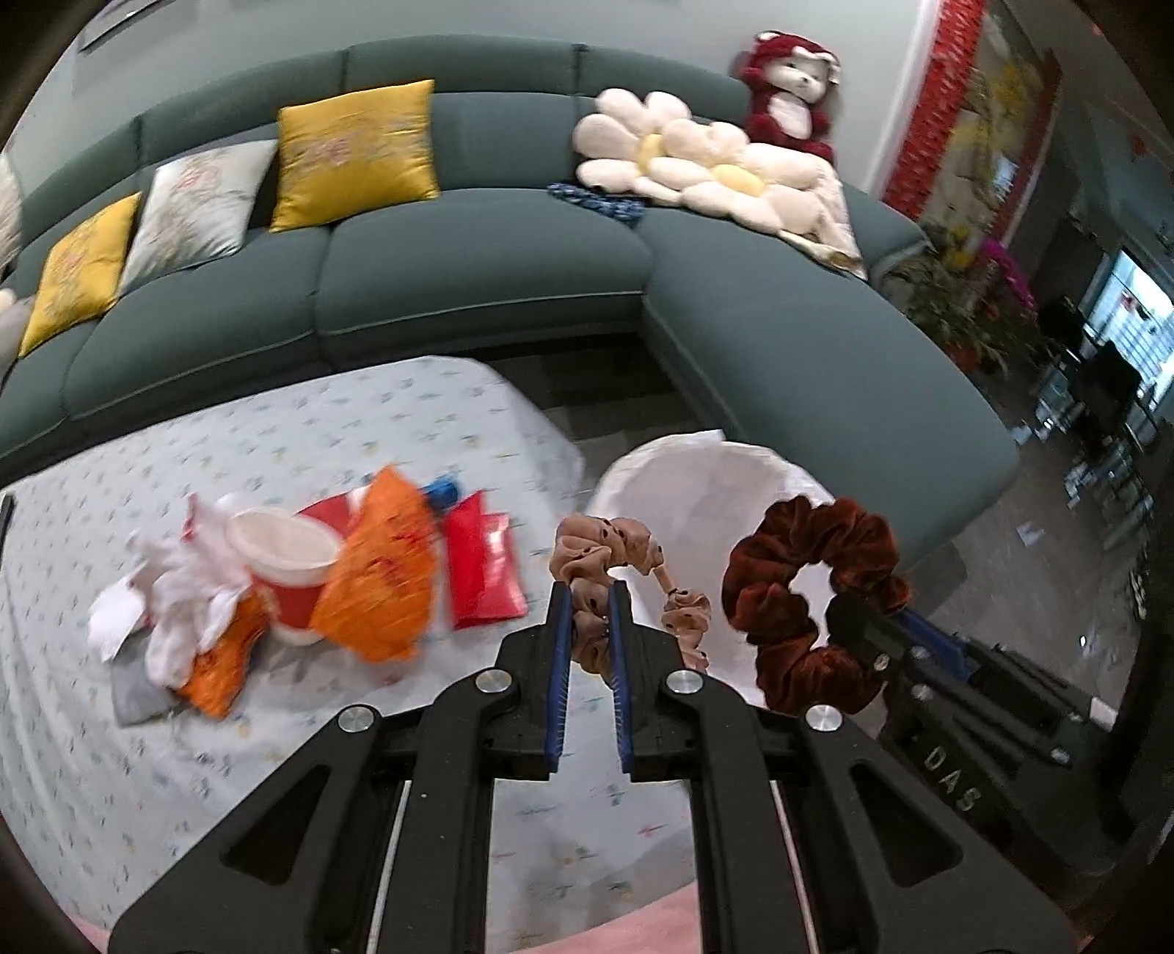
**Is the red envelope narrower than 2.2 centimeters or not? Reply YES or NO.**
NO

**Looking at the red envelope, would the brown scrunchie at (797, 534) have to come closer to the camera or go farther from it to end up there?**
farther

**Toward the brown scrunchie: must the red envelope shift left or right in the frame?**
right

